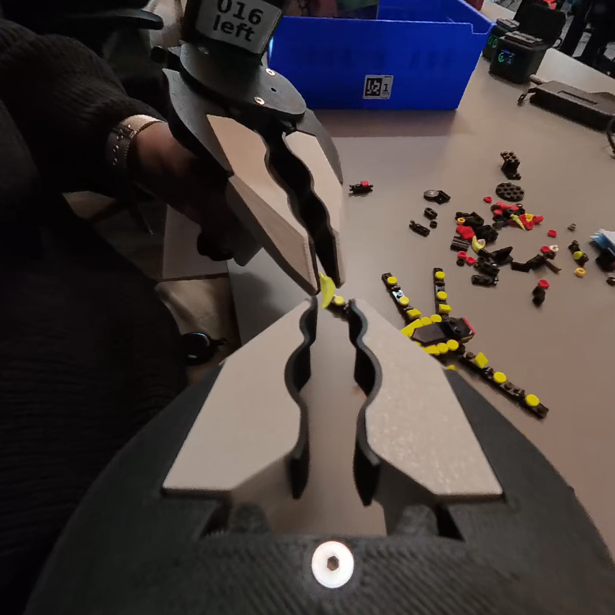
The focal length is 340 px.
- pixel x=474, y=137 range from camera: 0.471 m.
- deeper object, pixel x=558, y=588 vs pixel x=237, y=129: Pixel x=237, y=129.
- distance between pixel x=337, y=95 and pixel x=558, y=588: 0.575 m.
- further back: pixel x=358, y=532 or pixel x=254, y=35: Pixel x=254, y=35.
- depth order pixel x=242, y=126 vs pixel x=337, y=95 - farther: Pixel x=337, y=95.
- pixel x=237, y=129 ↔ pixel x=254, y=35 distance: 0.072 m.
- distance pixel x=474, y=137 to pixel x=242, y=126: 0.418 m.
